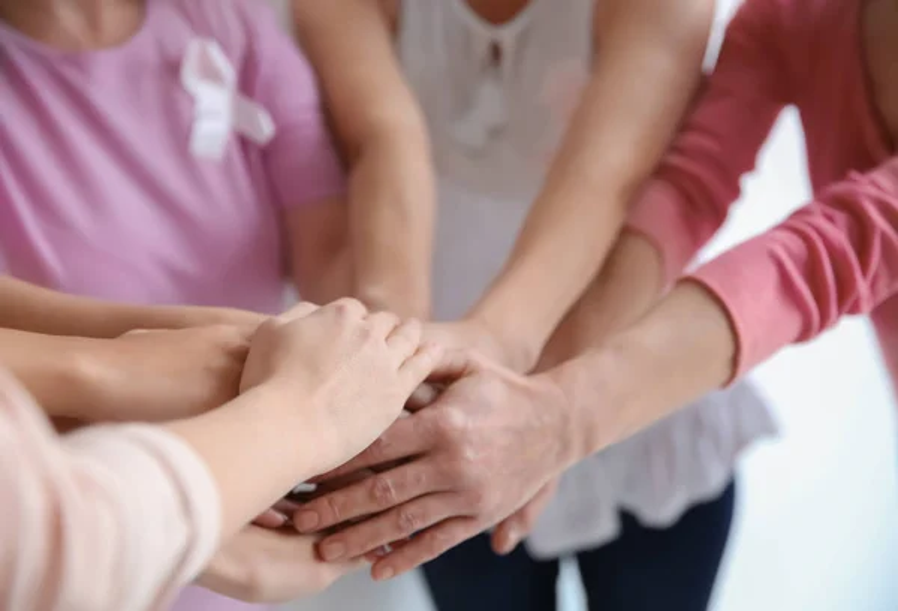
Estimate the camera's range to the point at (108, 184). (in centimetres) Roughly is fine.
It's 91 centimetres away.
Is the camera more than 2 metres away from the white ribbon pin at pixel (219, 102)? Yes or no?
No
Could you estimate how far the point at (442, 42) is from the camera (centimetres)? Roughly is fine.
Roughly 103 centimetres from the viewpoint.
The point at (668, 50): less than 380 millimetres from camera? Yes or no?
No
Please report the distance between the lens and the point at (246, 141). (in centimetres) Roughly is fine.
That's 96 centimetres.
